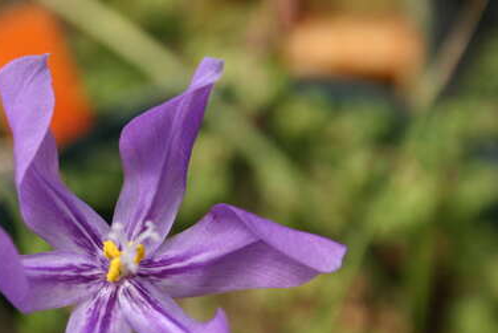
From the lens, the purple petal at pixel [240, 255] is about 12.5 cm away.
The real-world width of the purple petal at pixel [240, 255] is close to 0.8 cm.
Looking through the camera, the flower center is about 13.5 cm away.
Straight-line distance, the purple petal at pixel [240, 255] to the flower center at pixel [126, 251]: 1.5 cm.
